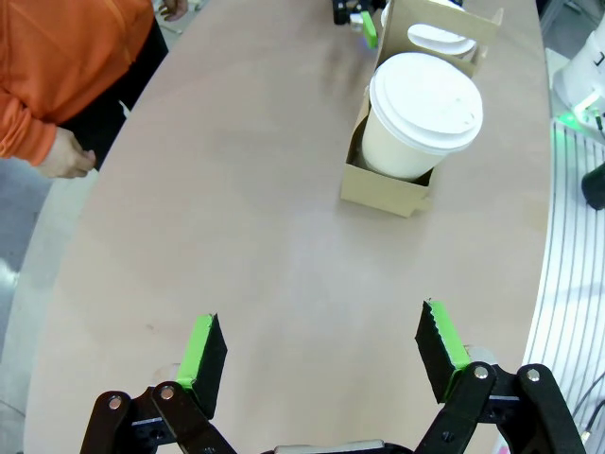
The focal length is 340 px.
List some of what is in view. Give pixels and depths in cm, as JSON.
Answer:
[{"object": "brown cardboard carrier", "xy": [382, 189], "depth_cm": 33.9}]

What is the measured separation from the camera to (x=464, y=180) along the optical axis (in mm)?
395

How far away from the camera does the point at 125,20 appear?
1.443ft

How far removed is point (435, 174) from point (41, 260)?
5.825 feet

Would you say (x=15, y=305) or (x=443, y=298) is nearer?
(x=443, y=298)

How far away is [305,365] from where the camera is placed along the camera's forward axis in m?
0.351

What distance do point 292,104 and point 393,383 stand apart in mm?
365

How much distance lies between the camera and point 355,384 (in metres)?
0.343

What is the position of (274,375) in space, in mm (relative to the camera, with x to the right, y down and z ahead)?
(-30, 156, 350)

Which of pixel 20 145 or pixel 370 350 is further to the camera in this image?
pixel 20 145

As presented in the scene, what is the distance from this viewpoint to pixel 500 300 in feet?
1.164

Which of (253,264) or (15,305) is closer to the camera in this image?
(253,264)

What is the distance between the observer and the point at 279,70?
453mm

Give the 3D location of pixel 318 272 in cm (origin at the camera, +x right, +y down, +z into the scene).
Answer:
(1.7, 4.5, 37.7)

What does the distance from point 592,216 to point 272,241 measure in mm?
659

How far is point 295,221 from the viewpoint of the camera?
1.292ft

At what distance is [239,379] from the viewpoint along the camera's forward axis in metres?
0.351

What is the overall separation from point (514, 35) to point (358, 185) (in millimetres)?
462
